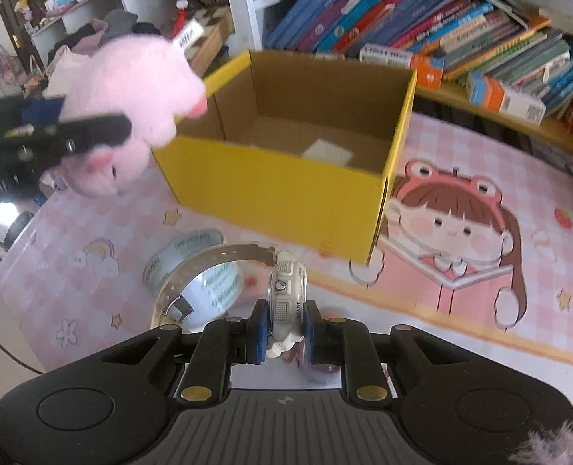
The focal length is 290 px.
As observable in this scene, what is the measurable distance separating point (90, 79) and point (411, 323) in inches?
11.95

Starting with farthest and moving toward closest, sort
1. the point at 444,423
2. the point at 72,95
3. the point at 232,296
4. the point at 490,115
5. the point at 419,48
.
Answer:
the point at 419,48, the point at 490,115, the point at 232,296, the point at 72,95, the point at 444,423

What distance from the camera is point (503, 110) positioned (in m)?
0.369

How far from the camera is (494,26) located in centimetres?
31.3

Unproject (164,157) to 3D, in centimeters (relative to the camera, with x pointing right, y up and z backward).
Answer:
(-12.7, 7.9, -28.7)

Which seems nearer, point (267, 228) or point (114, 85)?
point (114, 85)

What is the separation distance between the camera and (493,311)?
238mm

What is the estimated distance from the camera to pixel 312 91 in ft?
1.262

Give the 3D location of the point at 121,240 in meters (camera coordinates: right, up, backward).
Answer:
(-0.210, -0.009, -0.340)

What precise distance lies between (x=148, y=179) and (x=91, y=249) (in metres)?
0.134

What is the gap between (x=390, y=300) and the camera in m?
0.263

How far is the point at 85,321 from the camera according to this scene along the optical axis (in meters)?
0.274

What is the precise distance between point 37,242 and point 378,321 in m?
0.501

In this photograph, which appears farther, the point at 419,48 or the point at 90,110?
the point at 419,48

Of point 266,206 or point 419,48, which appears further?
point 419,48

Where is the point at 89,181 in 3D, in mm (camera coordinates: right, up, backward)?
(-111, 29, -140)

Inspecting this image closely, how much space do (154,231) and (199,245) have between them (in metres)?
0.106

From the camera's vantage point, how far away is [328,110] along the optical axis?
0.399m

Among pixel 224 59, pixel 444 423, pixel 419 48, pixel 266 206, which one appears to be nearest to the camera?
pixel 444 423

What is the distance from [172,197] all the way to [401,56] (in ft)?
1.414

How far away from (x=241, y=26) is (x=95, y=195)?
46.7cm

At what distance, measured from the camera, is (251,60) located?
382mm

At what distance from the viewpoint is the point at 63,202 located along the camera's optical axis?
0.404 meters
